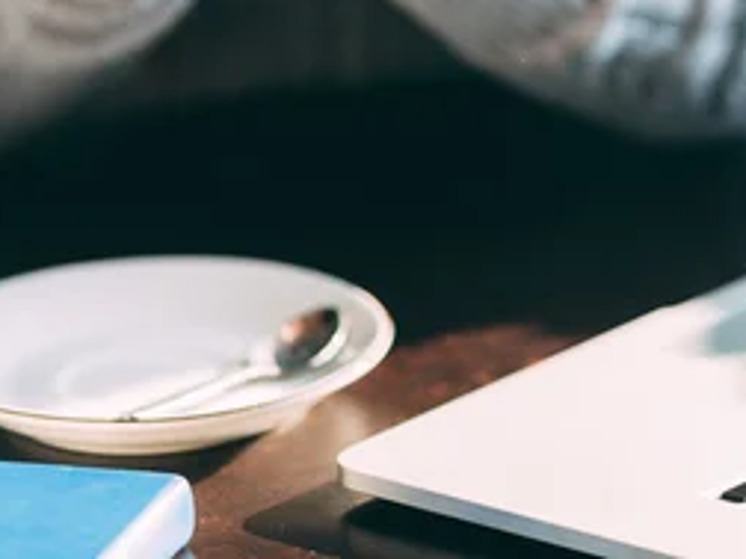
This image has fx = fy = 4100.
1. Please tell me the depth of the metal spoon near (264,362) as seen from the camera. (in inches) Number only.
49
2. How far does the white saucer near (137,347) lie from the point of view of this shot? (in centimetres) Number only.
125
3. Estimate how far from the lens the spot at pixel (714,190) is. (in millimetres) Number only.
1423
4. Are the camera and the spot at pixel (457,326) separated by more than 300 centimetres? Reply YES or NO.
NO
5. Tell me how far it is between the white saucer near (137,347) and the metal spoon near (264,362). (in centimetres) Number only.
4
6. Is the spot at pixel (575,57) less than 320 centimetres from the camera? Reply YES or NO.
YES
